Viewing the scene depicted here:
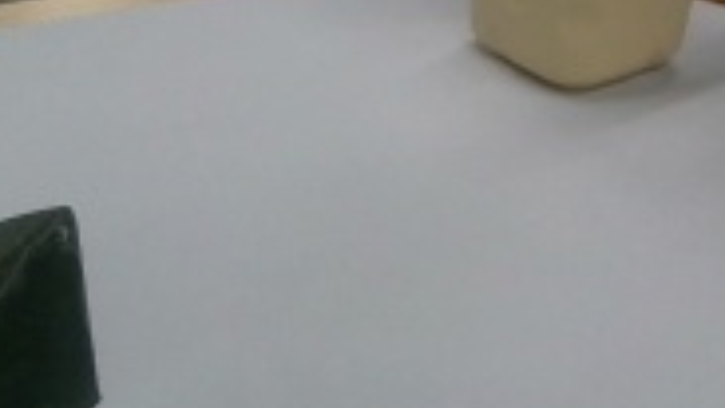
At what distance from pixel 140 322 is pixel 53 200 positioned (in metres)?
0.076

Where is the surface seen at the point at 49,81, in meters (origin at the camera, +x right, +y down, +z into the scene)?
(-0.135, -0.053, 0.378)

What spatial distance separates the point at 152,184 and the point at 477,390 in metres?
0.144

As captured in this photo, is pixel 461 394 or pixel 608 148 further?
pixel 608 148

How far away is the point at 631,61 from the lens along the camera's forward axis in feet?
1.225

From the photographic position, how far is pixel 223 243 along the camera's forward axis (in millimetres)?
282

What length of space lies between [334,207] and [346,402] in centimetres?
8.9

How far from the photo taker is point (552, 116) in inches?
14.04

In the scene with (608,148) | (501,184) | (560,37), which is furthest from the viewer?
(560,37)

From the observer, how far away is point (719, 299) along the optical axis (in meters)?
0.260

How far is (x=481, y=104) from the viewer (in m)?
0.365

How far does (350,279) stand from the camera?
10.52 inches

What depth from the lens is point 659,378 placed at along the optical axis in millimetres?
233

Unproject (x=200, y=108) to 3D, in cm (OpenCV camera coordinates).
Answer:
(-6.6, -3.9, 35.7)

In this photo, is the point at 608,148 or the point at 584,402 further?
the point at 608,148

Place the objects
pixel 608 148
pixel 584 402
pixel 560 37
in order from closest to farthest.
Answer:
1. pixel 584 402
2. pixel 608 148
3. pixel 560 37

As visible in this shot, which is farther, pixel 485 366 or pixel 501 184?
pixel 501 184

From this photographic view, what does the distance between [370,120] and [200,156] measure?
0.070 meters

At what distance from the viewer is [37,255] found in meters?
0.083

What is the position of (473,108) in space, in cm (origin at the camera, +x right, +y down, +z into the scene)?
(4.7, -4.0, 36.0)

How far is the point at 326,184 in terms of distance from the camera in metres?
0.311

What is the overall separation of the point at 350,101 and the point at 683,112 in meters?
0.142

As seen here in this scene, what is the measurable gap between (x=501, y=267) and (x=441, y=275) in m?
0.020
